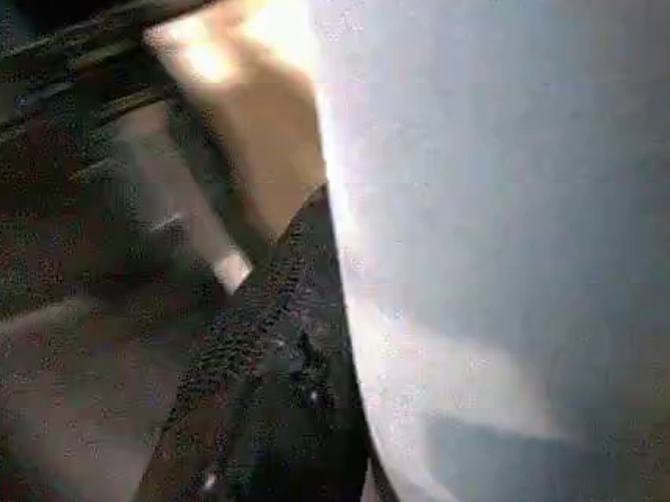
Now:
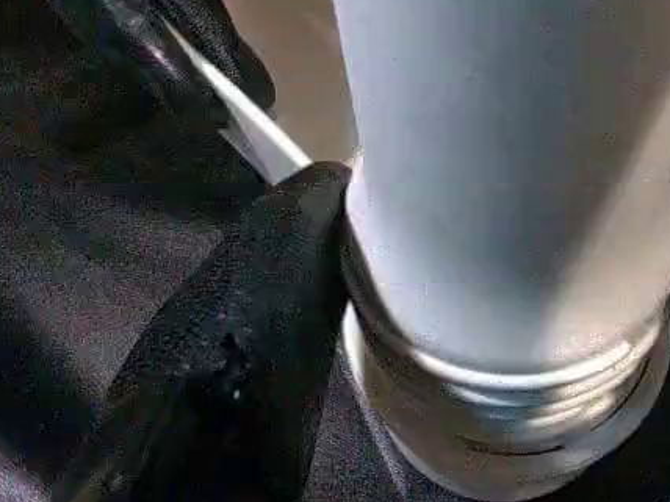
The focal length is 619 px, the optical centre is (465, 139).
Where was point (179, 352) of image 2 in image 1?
on the gripper
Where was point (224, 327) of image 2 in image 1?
on the gripper
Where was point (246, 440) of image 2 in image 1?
on the gripper
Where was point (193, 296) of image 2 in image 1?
on the gripper
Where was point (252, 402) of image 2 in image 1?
on the gripper
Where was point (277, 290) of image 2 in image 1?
on the gripper
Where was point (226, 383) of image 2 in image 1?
on the gripper
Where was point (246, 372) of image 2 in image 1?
on the gripper
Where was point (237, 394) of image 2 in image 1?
on the gripper
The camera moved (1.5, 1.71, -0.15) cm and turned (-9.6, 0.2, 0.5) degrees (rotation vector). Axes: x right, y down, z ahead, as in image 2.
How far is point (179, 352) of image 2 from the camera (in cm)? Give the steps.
In image 1: it moves with the camera, so can't triangulate
Estimated depth: about 5.8 cm
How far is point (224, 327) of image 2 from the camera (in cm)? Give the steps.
In image 1: it moves with the camera, so can't triangulate
Estimated depth: about 6.1 cm
